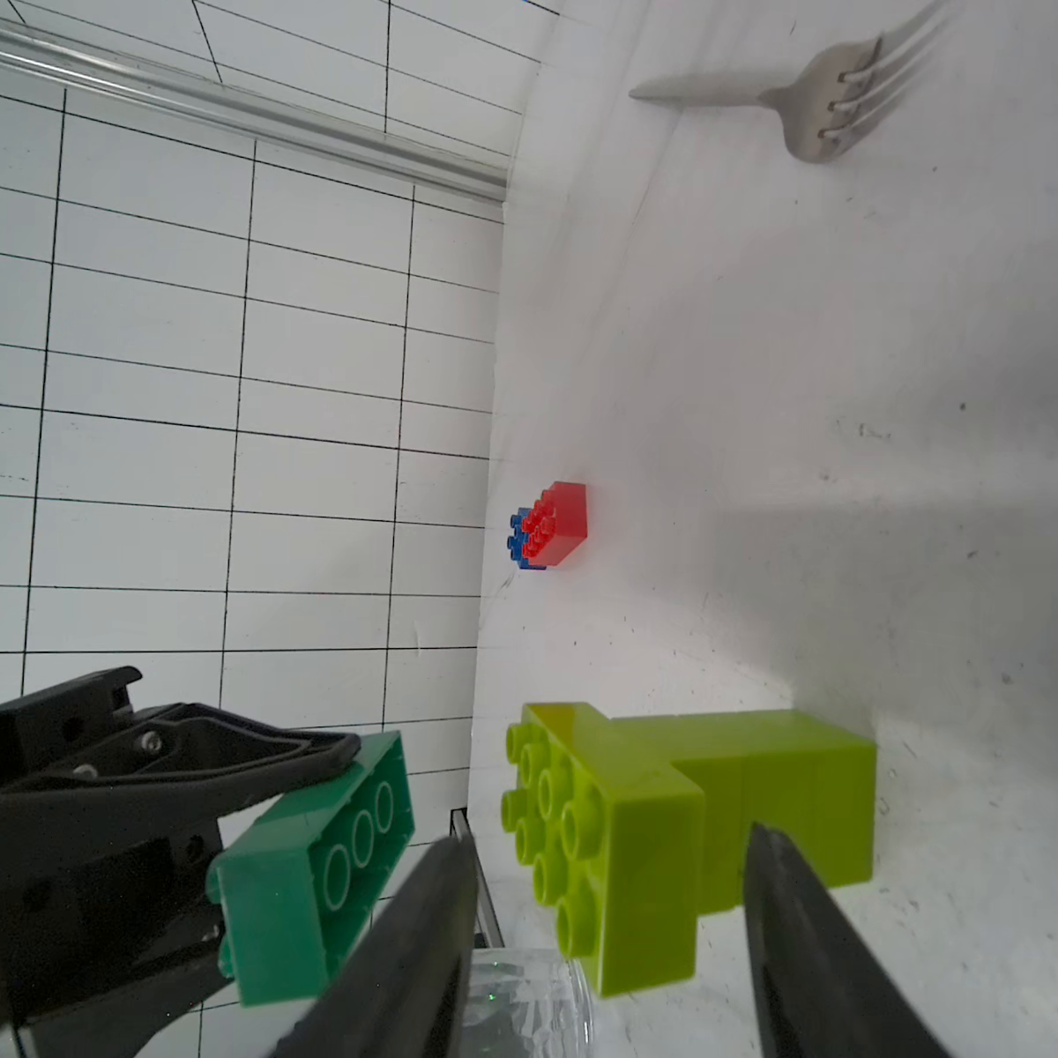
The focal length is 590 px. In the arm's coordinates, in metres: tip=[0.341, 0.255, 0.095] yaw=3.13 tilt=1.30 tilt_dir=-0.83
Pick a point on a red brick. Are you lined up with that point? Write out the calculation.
Red brick: pixel (559, 522)
Spot straight below the gripper: (662, 862)
Error right in the picture ≈ -0.212 m
Error up in the picture ≈ 0.128 m
Picture right, in the arm's axes = (cos(yaw), sin(yaw)) = (cos(3.13), sin(3.13)) = (-1.000, 0.012)
Picture up, in the arm's axes = (-sin(yaw), cos(yaw)) = (-0.012, -1.000)
Move = error right * picture right + error up * picture up = -0.212 * (-1.000, 0.012) + 0.128 * (-0.012, -1.000) = (0.210, -0.131) m
New position = tip + move = (0.341, 0.255) + (0.210, -0.131) = (0.551, 0.124) m
Distance to move = sqrt(0.210^2 + (-0.131)^2) = 0.248 m
Lined up (within 0.02 m)? 0.248 >= 0.02, so no
